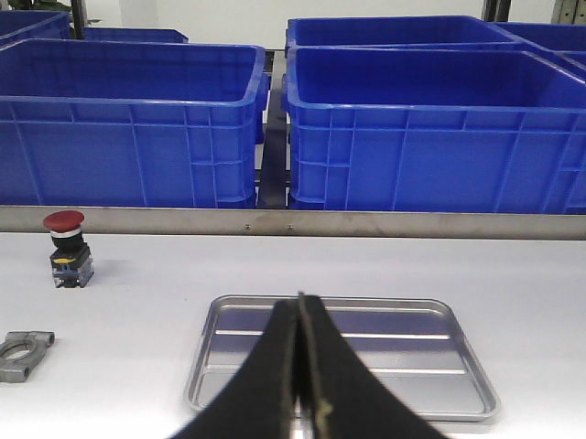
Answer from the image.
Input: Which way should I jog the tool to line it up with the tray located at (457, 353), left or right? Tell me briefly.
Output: Easy: right.
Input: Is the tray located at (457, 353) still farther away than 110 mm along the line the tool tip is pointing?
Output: yes
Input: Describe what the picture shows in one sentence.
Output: A dark, blurry gripper is in front of a shallow silver tray on a white table, with a red-topped dark object and a grey metal part on the left and large blue bins behind.
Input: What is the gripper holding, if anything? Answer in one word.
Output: Nothing
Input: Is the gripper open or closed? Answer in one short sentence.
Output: The gripper looks closed or nearly closed.
